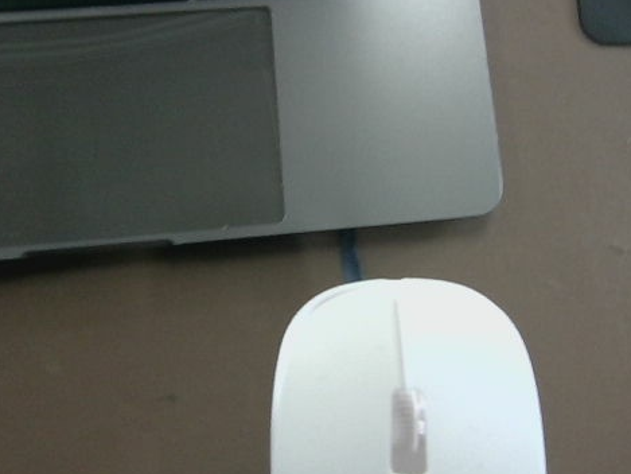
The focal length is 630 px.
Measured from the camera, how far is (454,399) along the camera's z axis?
12.3 centimetres

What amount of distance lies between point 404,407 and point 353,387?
11 millimetres

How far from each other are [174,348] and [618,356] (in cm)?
17.0

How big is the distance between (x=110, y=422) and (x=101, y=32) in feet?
0.483

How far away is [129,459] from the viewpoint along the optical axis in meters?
0.232

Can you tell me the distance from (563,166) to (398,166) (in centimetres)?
6.8

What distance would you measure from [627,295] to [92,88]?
0.736 ft

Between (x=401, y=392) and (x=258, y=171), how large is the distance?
0.455 feet

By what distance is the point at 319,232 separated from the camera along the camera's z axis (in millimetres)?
244

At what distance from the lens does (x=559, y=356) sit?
0.779 feet

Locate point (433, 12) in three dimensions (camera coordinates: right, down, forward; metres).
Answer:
(0.049, -0.092, 0.252)

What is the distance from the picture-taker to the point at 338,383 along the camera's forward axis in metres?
0.128

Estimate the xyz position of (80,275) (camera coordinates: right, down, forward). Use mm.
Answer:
(-87, 14, 240)

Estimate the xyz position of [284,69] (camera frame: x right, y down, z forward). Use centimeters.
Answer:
(-1.2, -6.7, 24.9)

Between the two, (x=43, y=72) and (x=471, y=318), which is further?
(x=43, y=72)

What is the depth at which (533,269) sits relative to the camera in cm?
24.2

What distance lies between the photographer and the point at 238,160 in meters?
0.244

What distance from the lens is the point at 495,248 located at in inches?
9.58

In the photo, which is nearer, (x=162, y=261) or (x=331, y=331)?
(x=331, y=331)

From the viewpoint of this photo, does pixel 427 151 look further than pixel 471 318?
Yes

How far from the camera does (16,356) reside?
236mm
